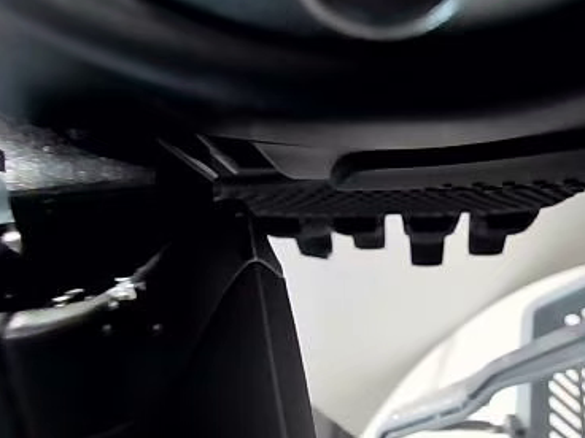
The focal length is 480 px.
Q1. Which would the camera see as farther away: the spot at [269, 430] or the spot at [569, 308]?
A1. The spot at [569, 308].

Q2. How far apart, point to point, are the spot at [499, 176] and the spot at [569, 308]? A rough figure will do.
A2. Around 30 centimeters.

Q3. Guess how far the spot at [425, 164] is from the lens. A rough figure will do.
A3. Around 7 centimeters.

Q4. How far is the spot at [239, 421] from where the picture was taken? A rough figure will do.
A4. Around 6 centimeters.

